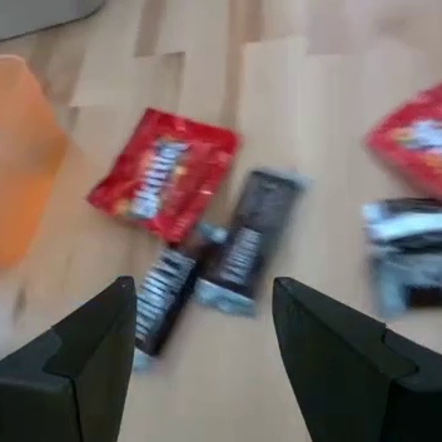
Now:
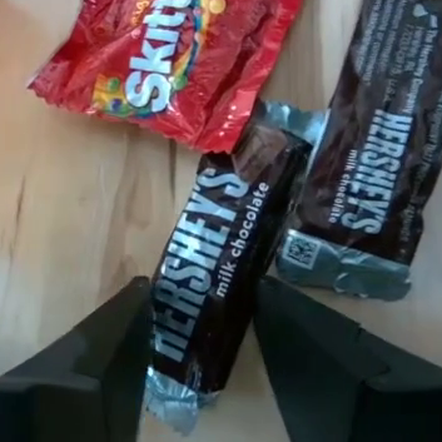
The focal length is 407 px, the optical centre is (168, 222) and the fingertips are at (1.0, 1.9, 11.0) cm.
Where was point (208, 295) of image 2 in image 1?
[160, 309]
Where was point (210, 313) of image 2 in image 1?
[159, 317]
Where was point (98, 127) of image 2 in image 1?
[117, 222]
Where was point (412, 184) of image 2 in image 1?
[258, 263]
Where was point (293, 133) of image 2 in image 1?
[208, 236]
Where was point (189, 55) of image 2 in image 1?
[166, 193]
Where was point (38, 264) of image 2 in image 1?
[76, 292]
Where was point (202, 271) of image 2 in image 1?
[159, 297]
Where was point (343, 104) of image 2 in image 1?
[232, 225]
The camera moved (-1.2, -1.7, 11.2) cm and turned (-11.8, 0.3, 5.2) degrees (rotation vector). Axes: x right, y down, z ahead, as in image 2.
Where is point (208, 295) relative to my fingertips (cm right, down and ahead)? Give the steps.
Match in image 1: (160, 309)
Lens distortion: small
Without the rotation = (160, 309) rotated by (11.8, -0.3, -5.2) degrees = (162, 224)
Parallax in y = 224 - 295 = -71 px
Pixels from centre = 224 - 222 = 2 px
Depth = (focal length * move down - pixels from centre * move ahead) / parallax = (407 * (-1.7) - 2 * 11.2) / (-71) = (-691.9 - 22.4) / (-71) = -714.3 / (-71) = 10.1 cm
Right of the camera = (x - centre x) * depth / focal length = (208 - 168) * 10.1 / 407 = 1.0 cm
Down from the camera = (y - centre y) * depth / focal length = (295 - 222) * 10.1 / 407 = 1.8 cm
From the fingertips = (right, down, depth) - fingertips = (1.0, 1.8, 10.1) - (1.0, 1.9, 11.0) = (0.0, -0.1, -0.9) cm
If I closed now, would that point be between the fingertips? yes
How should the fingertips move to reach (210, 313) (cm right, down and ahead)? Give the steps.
Match in image 1: (159, 317)
Lens distortion: small
Without the rotation = (159, 317) rotated by (11.8, -0.3, -5.2) degrees = (162, 232)
Parallax in y = 232 - 313 = -81 px
Pixels from centre = 232 - 222 = 10 px
Depth = (focal length * move down - pixels from centre * move ahead) / parallax = (407 * (-1.7) - 10 * 11.2) / (-81) = (-691.9 - 112) / (-81) = -803.9 / (-81) = 9.9 cm
Right of the camera = (x - centre x) * depth / focal length = (210 - 168) * 9.9 / 407 = 1.0 cm
Down from the camera = (y - centre y) * depth / focal length = (313 - 222) * 9.9 / 407 = 2.2 cm
From the fingertips = (right, down, depth) - fingertips = (1.0, 2.2, 9.9) - (1.0, 1.9, 11.0) = (0.0, 0.3, -1.1) cm
If I closed now, would that point be between the fingertips? yes
